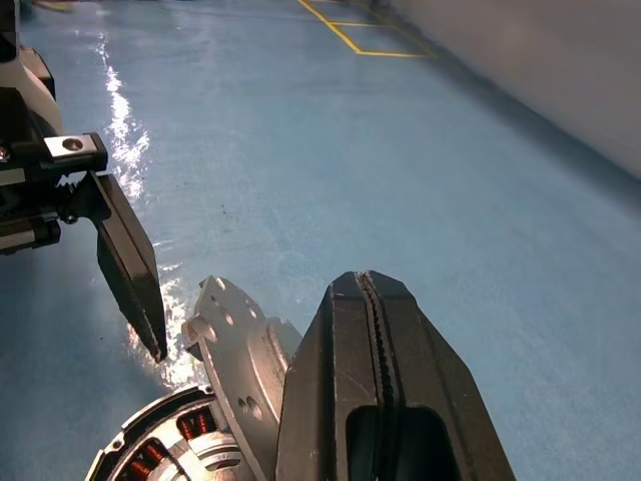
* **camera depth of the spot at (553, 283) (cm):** 31.2
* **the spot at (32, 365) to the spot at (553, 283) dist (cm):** 34.4
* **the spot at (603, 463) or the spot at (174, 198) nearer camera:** spot at (603, 463)
